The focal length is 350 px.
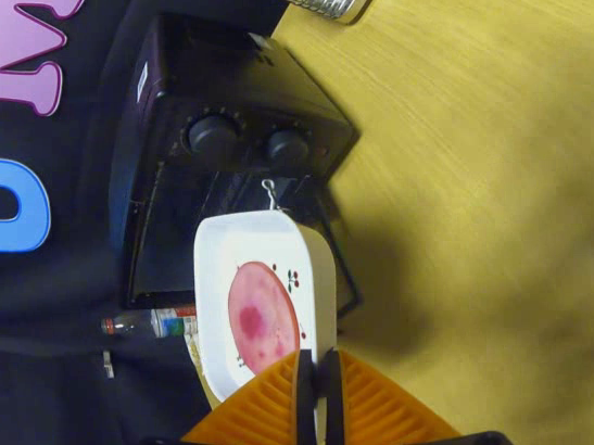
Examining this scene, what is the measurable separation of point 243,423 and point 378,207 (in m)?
0.23

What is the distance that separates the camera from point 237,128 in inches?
9.11

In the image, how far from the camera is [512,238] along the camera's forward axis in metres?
0.20

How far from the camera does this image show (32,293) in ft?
2.44

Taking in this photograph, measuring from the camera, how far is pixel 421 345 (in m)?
0.25

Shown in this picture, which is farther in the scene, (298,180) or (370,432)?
(298,180)

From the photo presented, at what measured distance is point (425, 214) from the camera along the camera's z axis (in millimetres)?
252

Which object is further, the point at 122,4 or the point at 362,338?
the point at 122,4

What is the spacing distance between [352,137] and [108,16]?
0.51 m

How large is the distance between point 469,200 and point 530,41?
14.4 cm

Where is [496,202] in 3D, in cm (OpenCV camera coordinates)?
(13.4, -1.4, 20.9)

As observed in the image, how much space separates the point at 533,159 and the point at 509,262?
0.08 meters

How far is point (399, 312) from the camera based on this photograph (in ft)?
0.89

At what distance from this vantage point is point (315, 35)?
1.063ft

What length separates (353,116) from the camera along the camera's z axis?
298mm

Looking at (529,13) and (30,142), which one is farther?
(30,142)

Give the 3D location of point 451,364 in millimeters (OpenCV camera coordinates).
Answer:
(117, 129, 232)
